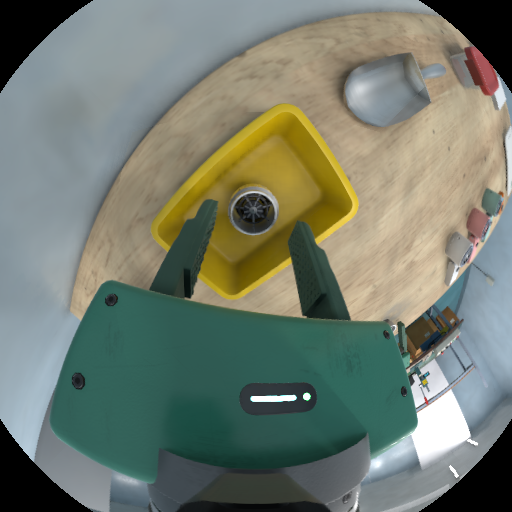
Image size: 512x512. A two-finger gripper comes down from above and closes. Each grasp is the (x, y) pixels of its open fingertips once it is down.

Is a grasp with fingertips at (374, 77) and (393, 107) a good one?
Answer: No

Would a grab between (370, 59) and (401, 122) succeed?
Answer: Yes

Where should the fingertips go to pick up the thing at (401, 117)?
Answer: [[361, 61], [399, 124]]

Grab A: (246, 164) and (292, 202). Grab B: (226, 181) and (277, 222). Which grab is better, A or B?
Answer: B

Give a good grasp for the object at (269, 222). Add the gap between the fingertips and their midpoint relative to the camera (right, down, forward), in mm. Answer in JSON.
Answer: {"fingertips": [[218, 209], [285, 199]], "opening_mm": 68, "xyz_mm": [-4, -52, 178]}

